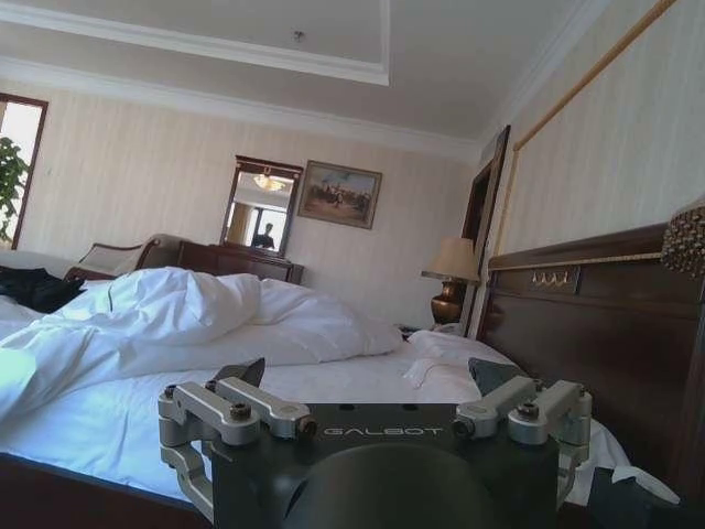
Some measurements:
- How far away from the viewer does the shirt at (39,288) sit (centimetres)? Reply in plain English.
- The distance from the camera to the shirt at (39,288) is 136.8 centimetres.
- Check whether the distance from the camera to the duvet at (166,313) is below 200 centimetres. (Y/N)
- Y
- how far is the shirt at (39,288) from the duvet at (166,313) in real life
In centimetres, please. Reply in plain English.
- The distance of the duvet at (166,313) from the shirt at (39,288) is about 61.7 centimetres.
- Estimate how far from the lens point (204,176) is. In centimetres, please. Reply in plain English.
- The camera sees point (204,176) at a depth of 464.0 centimetres.
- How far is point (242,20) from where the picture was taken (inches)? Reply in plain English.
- Along the camera's viewing axis, point (242,20) is 126.7 inches out.
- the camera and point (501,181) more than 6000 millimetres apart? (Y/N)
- N
